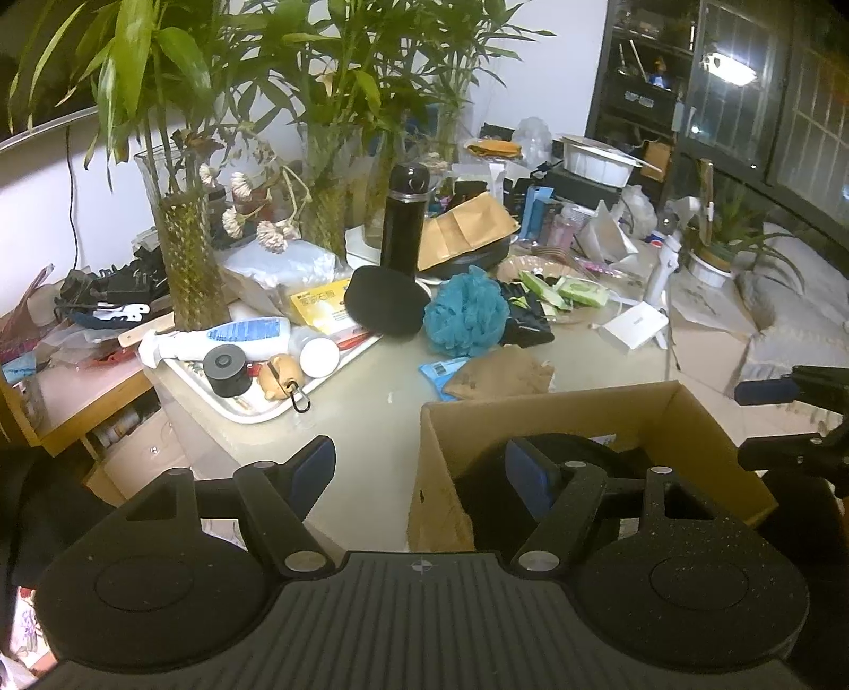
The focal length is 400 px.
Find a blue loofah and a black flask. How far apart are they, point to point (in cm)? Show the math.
Blue loofah: pixel (467, 317), depth: about 52.0 cm
Black flask: pixel (408, 180), depth: about 54.3 cm
Gap in the image plane: about 22.2 cm
Depth gap = 54.3 - 52.0 = 2.3 cm
Straight-line distance = sqrt(gap in the image plane^2 + depth gap^2) = sqrt(22.2^2 + 2.3^2) = 22.3 cm
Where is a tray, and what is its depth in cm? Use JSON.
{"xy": [249, 408], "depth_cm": 44.7}
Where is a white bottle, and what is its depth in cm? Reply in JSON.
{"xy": [263, 338], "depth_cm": 49.6}
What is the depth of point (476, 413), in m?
0.281
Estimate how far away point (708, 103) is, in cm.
144.9
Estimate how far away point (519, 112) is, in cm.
141.5
